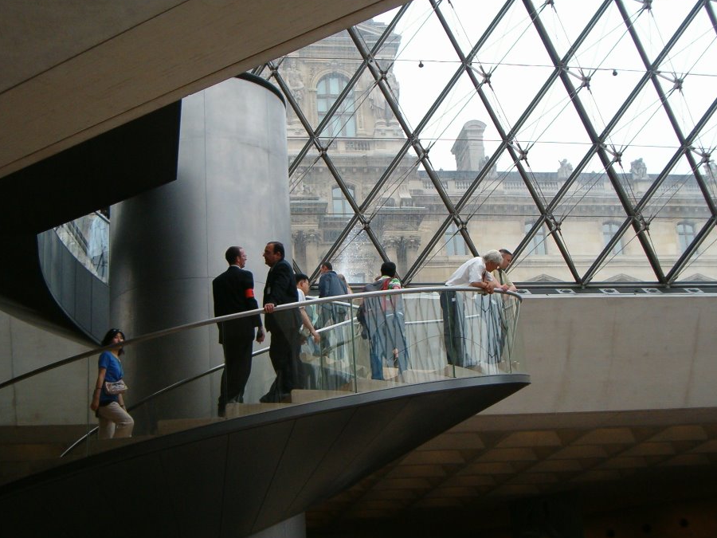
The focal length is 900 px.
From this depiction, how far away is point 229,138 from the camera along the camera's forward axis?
1393 cm

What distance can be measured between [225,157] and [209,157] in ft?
0.85

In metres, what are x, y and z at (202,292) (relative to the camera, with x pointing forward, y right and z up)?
(13.01, -2.25, -0.35)

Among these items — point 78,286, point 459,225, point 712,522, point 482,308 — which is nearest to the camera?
point 482,308

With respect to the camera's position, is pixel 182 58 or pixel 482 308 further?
pixel 482 308

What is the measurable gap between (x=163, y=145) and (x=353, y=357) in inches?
154

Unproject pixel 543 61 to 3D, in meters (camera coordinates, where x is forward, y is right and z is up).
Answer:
(22.92, 4.68, 5.23)

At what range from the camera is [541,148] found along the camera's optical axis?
73.9 ft

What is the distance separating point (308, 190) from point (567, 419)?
7841 millimetres

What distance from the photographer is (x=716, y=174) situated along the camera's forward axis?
919 inches

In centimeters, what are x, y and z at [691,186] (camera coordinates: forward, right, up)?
(2318, 849, 209)

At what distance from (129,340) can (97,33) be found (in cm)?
422

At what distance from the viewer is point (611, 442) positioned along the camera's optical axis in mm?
22550

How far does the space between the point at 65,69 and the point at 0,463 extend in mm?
5137

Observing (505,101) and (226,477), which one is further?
(505,101)

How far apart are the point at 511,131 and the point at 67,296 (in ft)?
39.8

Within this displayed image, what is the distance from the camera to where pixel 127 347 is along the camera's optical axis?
988cm

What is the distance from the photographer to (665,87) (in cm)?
2355

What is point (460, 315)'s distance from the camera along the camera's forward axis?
1123cm

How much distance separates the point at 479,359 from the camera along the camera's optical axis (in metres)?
11.1

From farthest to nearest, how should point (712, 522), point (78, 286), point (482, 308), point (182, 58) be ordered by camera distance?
point (712, 522)
point (78, 286)
point (482, 308)
point (182, 58)

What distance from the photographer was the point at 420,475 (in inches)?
966
